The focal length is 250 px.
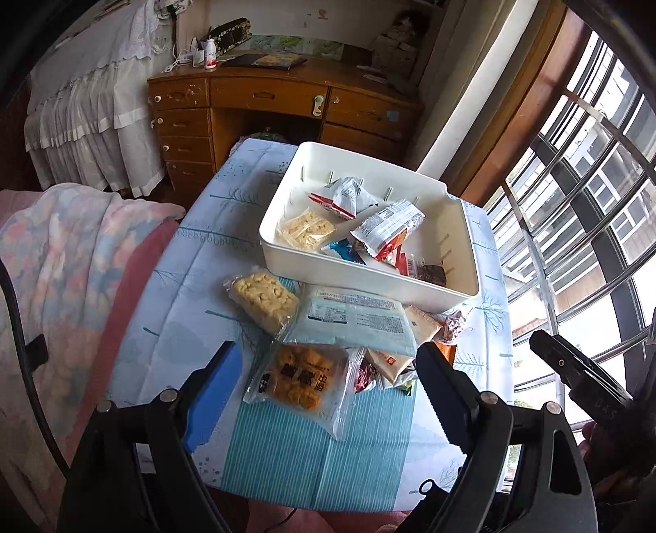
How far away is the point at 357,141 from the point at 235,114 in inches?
26.12

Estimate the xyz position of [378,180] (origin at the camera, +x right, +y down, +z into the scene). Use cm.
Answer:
(10.2, -18.8, 45.7)

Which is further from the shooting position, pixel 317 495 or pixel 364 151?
pixel 364 151

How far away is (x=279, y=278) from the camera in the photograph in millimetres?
373

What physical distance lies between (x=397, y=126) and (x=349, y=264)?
2.601ft

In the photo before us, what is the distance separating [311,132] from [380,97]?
24.36 inches

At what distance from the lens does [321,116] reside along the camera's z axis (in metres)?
0.828

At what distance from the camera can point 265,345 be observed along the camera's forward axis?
0.320 meters

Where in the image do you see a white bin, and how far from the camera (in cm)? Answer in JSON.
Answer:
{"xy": [463, 222], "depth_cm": 39.2}

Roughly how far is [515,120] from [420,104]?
40.6cm

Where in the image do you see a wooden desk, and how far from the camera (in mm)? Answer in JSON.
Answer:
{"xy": [271, 103], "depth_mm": 791}

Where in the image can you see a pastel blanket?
[62, 263]

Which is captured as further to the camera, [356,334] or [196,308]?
[196,308]

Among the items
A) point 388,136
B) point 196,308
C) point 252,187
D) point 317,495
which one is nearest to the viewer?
point 317,495

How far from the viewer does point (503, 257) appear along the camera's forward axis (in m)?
1.064

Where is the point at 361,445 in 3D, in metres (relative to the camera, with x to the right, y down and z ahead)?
(0.046, 0.219, 0.275)

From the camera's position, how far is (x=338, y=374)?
10.19 inches

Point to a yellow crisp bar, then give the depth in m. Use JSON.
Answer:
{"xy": [265, 299], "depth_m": 0.307}

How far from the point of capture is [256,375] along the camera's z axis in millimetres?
284

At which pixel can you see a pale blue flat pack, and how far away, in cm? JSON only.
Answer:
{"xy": [353, 322], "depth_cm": 28.0}

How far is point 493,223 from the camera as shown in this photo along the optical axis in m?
0.721

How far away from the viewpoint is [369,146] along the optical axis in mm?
913
